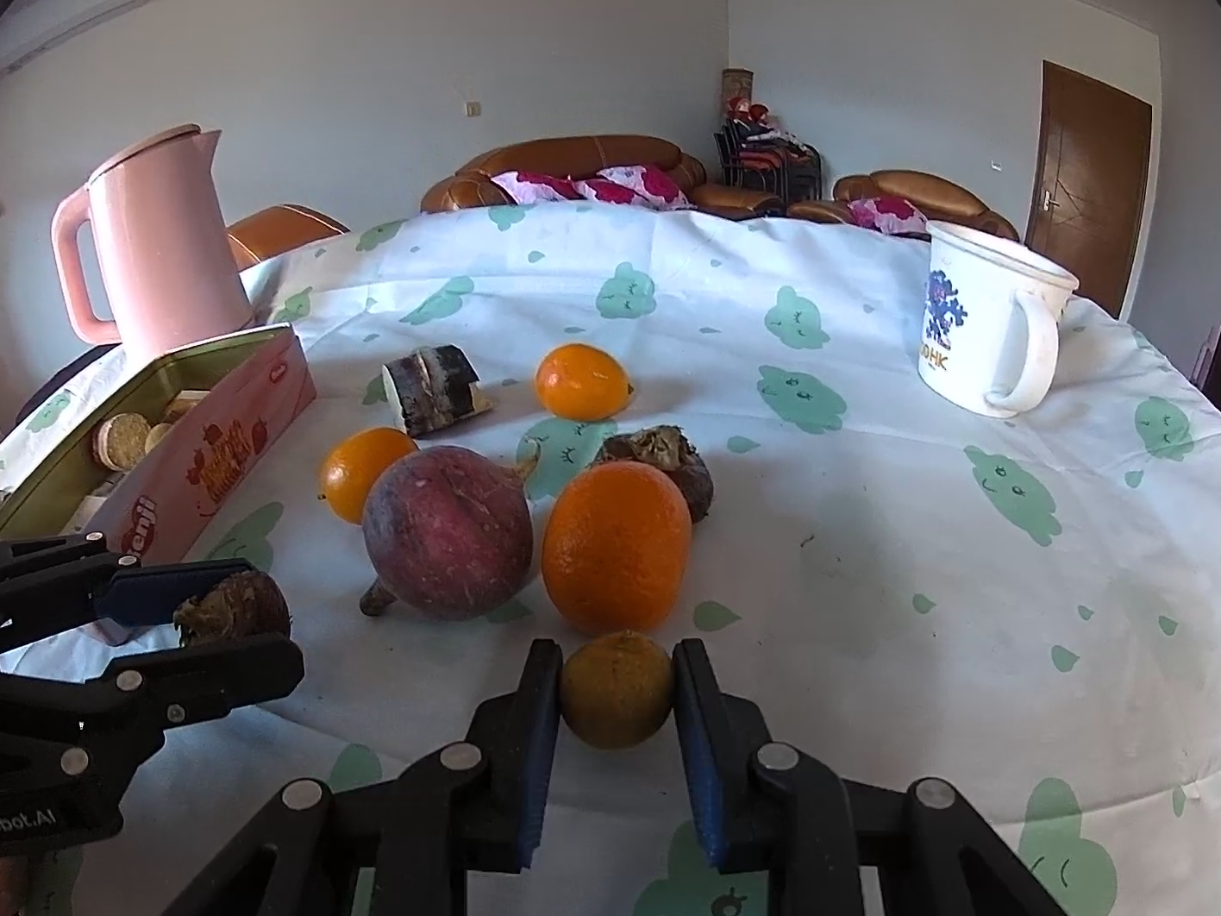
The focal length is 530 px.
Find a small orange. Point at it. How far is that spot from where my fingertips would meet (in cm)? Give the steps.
Where the fingertips would meet: at (617, 665), depth ≈ 12.9 cm
Small orange: at (579, 382), depth ≈ 22.3 cm
Forward = object depth - fingertip depth = 22.3 - 12.9 = 9.4 cm
Right of the fingertips ≈ -1.5 cm
Down from the fingertips ≈ -9.5 cm
Total distance = √(forward² + right² + down²) = √(9.4² + (-1.5)² + (-9.5)²) = 13.4 cm
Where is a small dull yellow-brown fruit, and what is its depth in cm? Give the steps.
Location: (617, 681)
Opposite edges: (616, 632), (616, 749)
Apparent size = 749 - 632 = 117 px
True size ≈ 2.5 cm
Distance from the camera = focal length × true size / apparent size = 530 × 2.5 / 117 = 11.3 cm
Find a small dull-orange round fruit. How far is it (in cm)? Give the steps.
Location: (617, 534)
Opposite edges: (543, 537), (686, 559)
Apparent size = √((686 - 543)² + (559 - 537)²) = 145 px
True size ≈ 3.7 cm
Distance from the camera = focal length × true size / apparent size = 530 × 3.7 / 145 = 13.5 cm
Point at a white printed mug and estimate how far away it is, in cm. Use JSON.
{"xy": [992, 362], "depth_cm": 22.5}
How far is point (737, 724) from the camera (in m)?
0.090
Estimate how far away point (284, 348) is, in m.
0.244
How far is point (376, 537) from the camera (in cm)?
13.1
